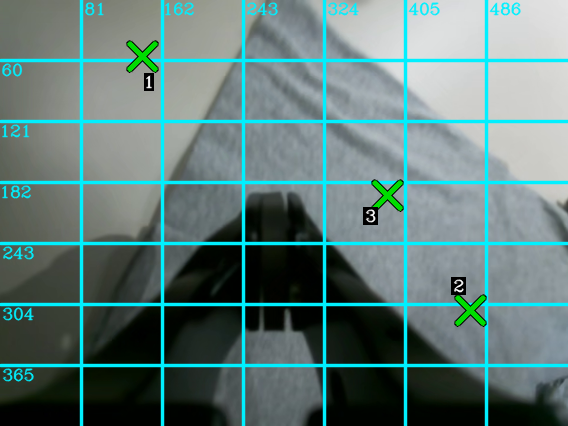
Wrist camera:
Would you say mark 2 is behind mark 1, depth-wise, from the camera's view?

yes

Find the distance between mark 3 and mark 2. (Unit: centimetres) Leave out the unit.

13.9

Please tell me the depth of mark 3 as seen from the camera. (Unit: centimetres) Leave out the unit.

27.6

